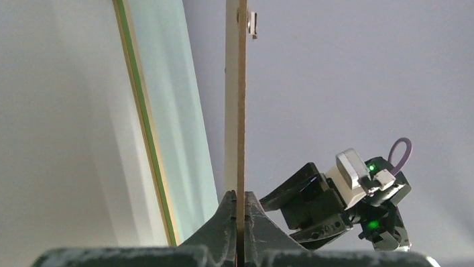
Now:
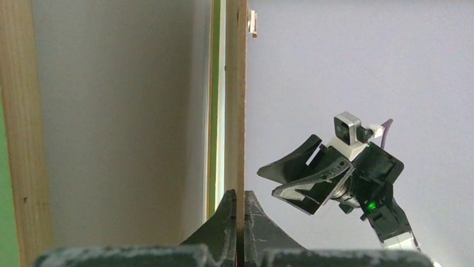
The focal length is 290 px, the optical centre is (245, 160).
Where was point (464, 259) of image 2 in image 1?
[446, 203]
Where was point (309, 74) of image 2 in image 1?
[261, 51]
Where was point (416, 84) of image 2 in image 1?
[368, 40]
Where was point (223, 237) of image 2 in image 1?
on the gripper
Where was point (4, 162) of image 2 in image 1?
out of view
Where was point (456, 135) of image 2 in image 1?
[417, 84]
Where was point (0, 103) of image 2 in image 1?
out of view
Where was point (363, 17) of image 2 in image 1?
out of view
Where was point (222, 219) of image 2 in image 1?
on the gripper
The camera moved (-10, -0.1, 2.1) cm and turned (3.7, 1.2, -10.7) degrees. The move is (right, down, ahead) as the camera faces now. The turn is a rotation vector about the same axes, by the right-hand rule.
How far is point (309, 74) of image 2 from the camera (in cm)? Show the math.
Match in image 1: (261, 51)
Lens distortion: small
Without the rotation = (261, 51) rotated by (-3.7, -1.2, 10.7) degrees = (272, 76)
Shift in x = 272 − 309 = -37 px
Pixels from centre = 272 − 245 = 27 px
Depth = (focal length × move right − pixels from centre × move ahead) / shift = (290 × (-10) − 27 × 2.1) / (-37) = (-2900 − 56.7) / (-37) = -2956.7 / (-37) = 79.9 cm
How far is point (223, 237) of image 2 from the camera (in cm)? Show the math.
Match in image 1: it moves with the camera, so can't triangulate
Depth ≈ 8.6 cm
